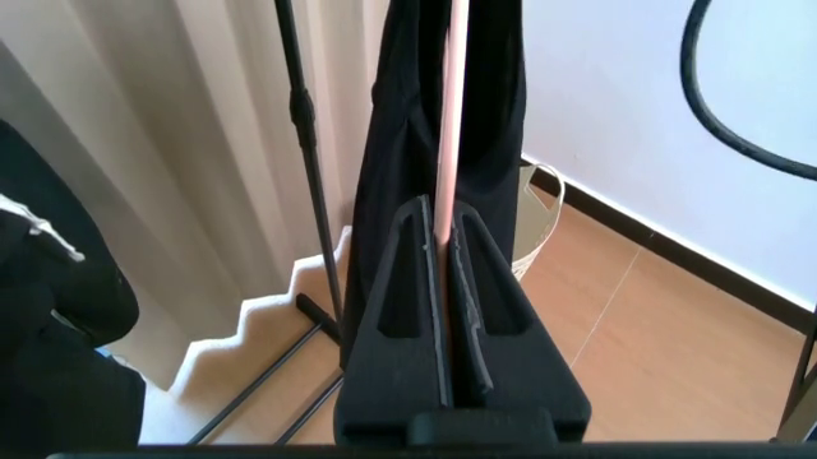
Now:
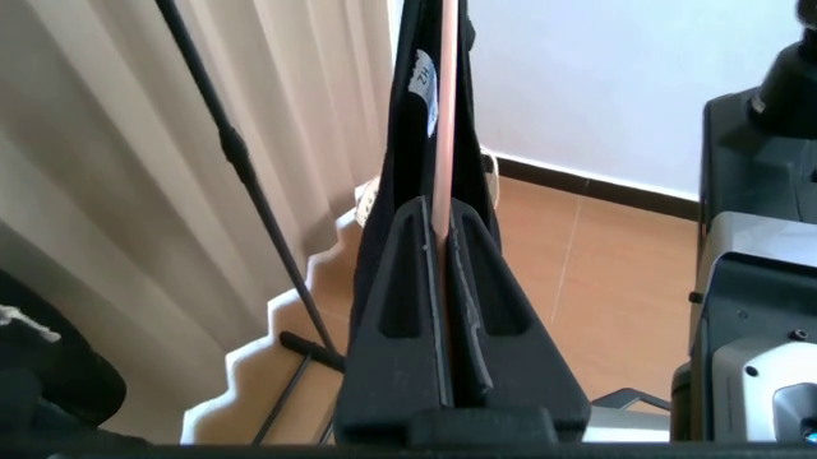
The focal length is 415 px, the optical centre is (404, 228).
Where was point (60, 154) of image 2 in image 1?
[137, 72]
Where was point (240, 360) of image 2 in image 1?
[254, 309]
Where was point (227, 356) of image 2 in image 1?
[244, 302]
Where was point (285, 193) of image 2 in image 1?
[341, 161]
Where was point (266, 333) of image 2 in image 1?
[285, 291]
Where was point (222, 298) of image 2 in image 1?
[254, 248]
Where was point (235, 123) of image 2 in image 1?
[311, 80]
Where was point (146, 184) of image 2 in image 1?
[210, 120]
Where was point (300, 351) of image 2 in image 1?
[312, 317]
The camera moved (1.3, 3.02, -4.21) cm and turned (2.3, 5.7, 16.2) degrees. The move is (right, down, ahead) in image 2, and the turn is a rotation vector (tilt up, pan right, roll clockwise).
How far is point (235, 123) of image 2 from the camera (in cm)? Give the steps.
Same point in image 1: (311, 80)
Lens distortion: small
With the camera's turn undone = (311, 80) rotated by (-2.3, -5.7, -16.2) degrees = (232, 132)
Parallax in y = 132 - 123 = 9 px, too small to triangulate
Estimated depth ≈ 90.5 cm
